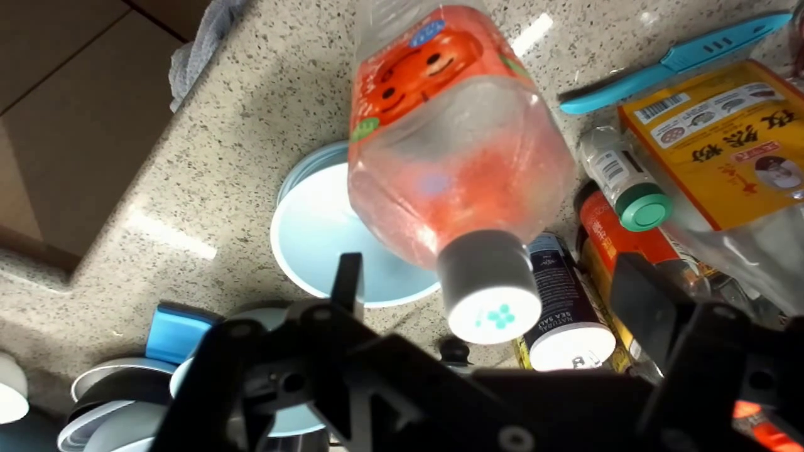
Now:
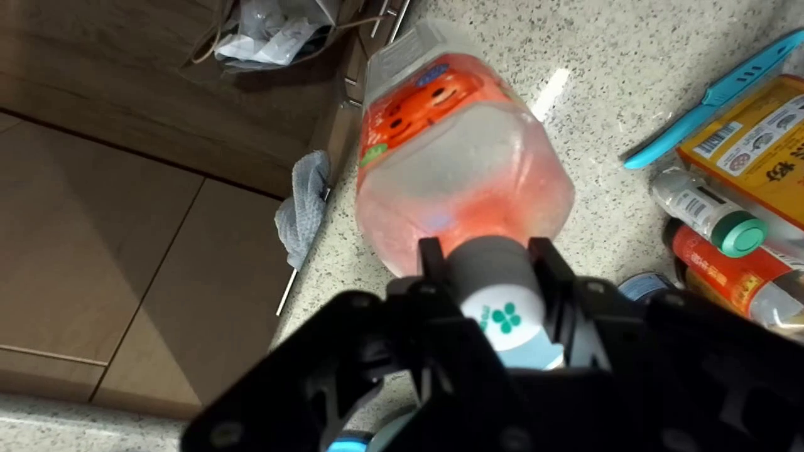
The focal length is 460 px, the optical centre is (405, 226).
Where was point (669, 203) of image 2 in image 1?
[590, 160]
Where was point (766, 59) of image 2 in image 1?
[740, 34]
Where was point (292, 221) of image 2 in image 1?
[186, 61]
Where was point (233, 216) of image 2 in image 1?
[152, 60]
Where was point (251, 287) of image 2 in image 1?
[147, 141]
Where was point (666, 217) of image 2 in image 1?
[584, 179]
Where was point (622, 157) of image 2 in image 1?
[561, 96]
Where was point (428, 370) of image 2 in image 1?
on the gripper
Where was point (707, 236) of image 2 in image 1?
[613, 202]
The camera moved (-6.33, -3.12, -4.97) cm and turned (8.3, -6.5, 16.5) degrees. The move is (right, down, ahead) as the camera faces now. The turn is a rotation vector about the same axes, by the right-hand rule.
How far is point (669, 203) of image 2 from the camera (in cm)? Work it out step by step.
Match in image 1: (590, 160)
Lens distortion: small
With the camera's turn undone = (590, 160) rotated by (-8.3, 6.5, -16.5) degrees = (631, 166)
Shift in x = 631 - 669 = -38 px
Pixels from centre = 631 - 405 = 226 px
Depth = (focal length * move right - pixels from centre * move ahead) / shift = (460 * (-6.33) - 226 * (-4.97)) / (-38) = (-2911.8 - (-1123.22)) / (-38) = -1788.58 / (-38) = 47.1 cm
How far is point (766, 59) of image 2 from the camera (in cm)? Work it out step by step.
Match in image 1: (740, 34)
Lens distortion: small
With the camera's turn undone = (740, 34) rotated by (-8.3, 6.5, -16.5) degrees = (738, 1)
Shift in y = 1 - 59 = -58 px
Pixels from centre = 1 - 226 = -225 px
Depth = (focal length * move down - pixels from centre * move ahead) / shift = (460 * (-3.12) - (-225) * (-4.97)) / (-58) = (-1435.2 - 1118.25) / (-58) = -2553.45 / (-58) = 44.0 cm
